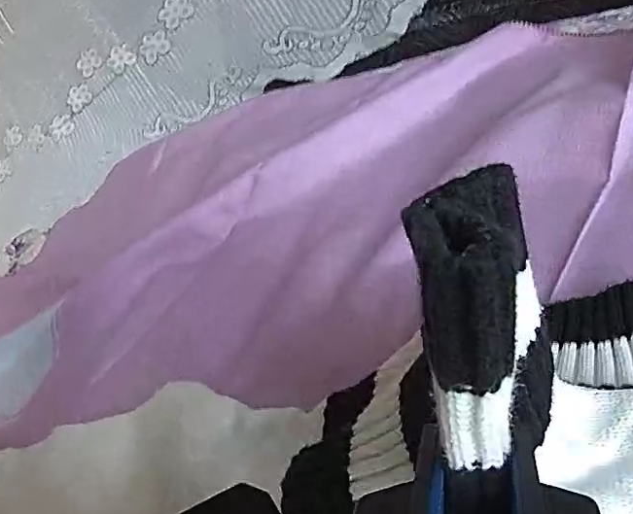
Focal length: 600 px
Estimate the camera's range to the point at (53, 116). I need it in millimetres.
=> 805 millimetres.
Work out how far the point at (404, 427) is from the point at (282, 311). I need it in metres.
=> 0.144 metres.
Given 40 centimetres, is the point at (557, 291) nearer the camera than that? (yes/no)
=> Yes.
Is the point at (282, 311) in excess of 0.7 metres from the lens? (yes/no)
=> No.
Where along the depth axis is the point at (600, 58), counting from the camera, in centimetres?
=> 29.9 centimetres.
